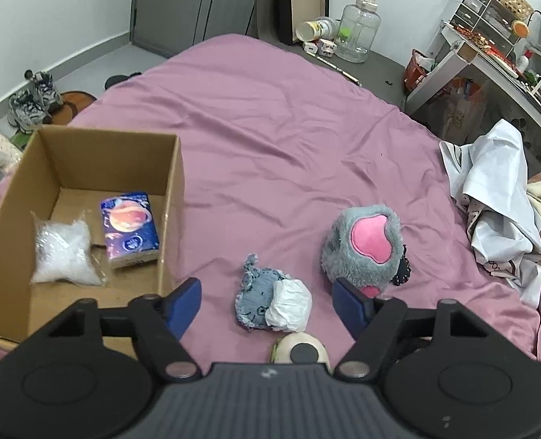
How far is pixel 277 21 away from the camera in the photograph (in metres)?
0.697

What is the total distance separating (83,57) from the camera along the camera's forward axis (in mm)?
1066

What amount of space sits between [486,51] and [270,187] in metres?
0.760

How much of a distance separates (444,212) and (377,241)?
0.787 feet

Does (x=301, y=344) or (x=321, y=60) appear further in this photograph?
(x=321, y=60)

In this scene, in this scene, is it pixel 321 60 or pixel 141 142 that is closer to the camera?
pixel 141 142

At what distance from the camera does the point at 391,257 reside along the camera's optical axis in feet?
0.869

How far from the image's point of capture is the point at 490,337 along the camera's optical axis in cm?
6.2

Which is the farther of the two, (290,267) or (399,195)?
(399,195)

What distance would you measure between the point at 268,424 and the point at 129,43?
5.867 ft

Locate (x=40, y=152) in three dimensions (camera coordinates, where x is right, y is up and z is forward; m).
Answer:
(-0.227, 0.064, 0.223)

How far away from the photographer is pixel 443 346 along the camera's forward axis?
0.204ft

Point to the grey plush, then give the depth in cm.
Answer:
[363,246], 26.4 cm

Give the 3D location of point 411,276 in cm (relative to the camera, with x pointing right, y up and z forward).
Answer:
(17.0, -6.9, 32.7)

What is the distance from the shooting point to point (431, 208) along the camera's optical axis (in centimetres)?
41.4

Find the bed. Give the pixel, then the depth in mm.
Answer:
(272, 138), 415 mm

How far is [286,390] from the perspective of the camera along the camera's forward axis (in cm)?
5.4

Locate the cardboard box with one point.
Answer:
(5, 218)

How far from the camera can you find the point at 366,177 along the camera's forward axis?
0.417 meters

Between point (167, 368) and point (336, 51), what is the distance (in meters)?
0.933
